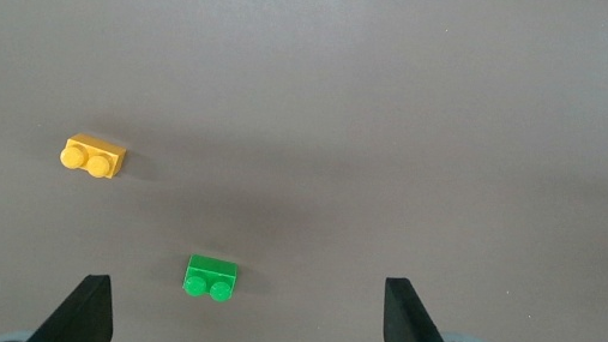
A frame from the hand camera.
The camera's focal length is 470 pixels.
Should an alarm that triggers when the yellow block at column 88, row 153 is right of the gripper in the camera view stay silent?
yes
Splitting the photo into two halves along a vertical line through the gripper, is the yellow block at column 88, row 153 missing from the left or right part?
right
